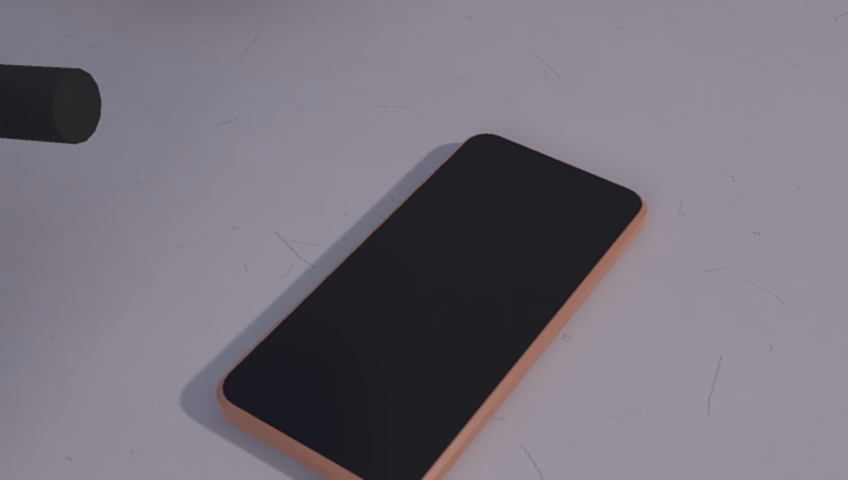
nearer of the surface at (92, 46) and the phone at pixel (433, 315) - the phone at pixel (433, 315)
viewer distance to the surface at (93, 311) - 0.385 m
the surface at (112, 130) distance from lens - 0.451 m
